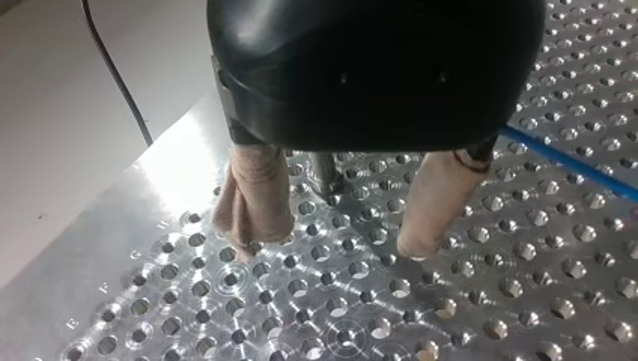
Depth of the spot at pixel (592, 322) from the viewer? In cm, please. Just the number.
17
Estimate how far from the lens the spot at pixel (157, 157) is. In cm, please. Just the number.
27
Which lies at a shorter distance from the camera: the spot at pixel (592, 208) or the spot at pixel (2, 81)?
spot at pixel (592, 208)
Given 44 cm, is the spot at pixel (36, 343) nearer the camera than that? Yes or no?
yes
